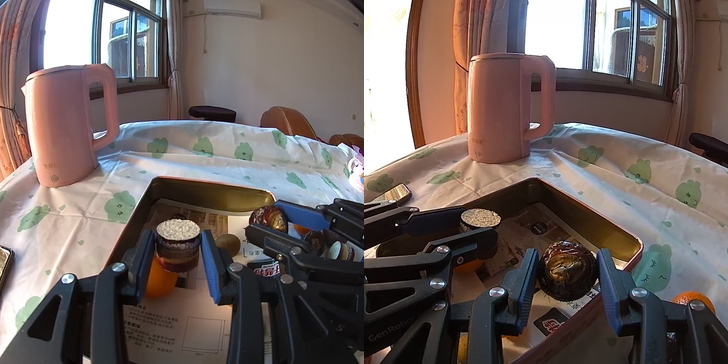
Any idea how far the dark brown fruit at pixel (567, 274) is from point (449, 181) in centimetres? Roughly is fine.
about 30 centimeters
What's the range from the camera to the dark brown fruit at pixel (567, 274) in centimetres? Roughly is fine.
about 10 centimeters
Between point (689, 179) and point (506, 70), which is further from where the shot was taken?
point (506, 70)
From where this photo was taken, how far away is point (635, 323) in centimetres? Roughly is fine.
about 5 centimeters
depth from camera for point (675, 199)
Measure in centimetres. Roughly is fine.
about 26 centimeters
